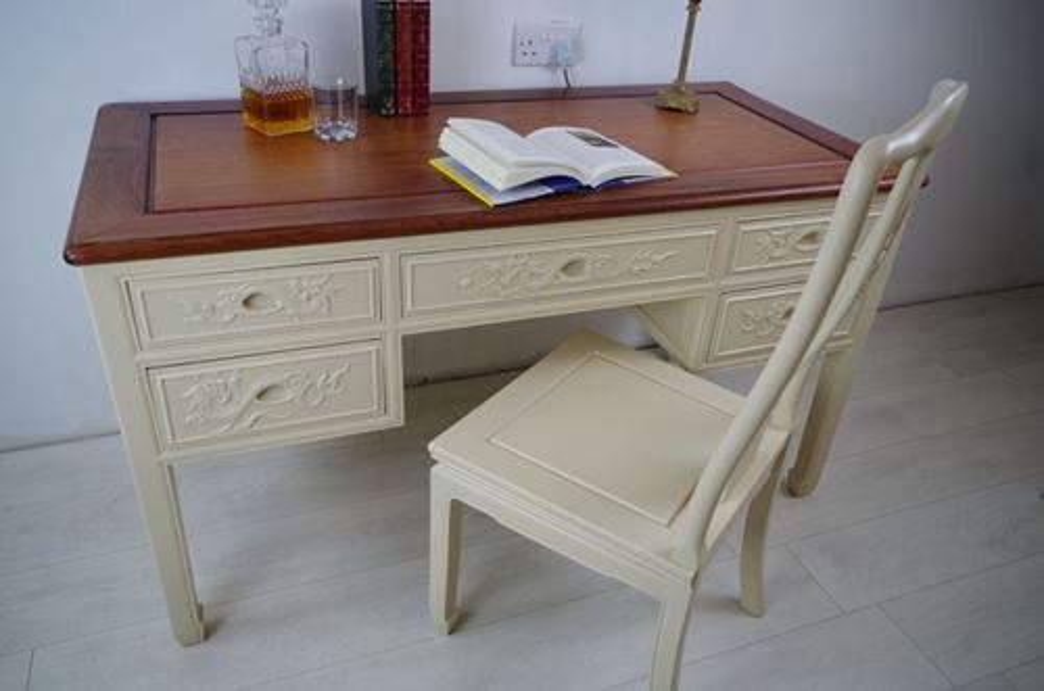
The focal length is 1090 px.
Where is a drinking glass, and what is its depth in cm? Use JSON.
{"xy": [335, 107], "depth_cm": 176.8}
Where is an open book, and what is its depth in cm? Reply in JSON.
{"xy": [535, 161], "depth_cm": 155.8}
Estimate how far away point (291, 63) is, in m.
1.773
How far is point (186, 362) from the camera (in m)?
1.497
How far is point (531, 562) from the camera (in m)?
1.928
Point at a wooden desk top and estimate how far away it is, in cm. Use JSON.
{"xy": [397, 184], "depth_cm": 159.6}
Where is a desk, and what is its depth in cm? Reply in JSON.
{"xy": [416, 253], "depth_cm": 154.1}
